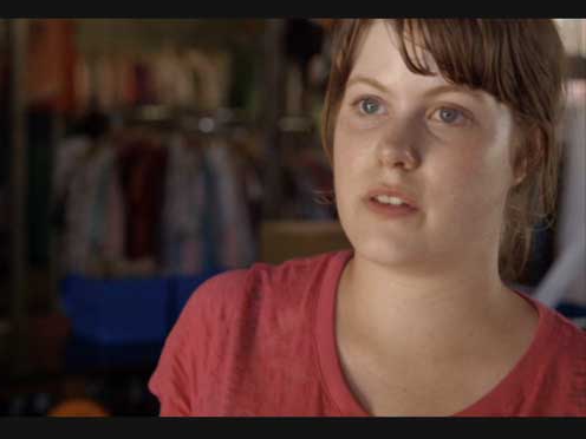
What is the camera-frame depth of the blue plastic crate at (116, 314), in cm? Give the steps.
Edge pixels: (64, 308), (169, 309)
Real size across the view ≈ 20.4 cm
Apparent size = √((169 - 64)² + (309 - 308)²) = 105 px
Focal length ≈ 1630 px
Depth = focal length × real size / apparent size = 1630 × 20.4 / 105 = 316.7 cm
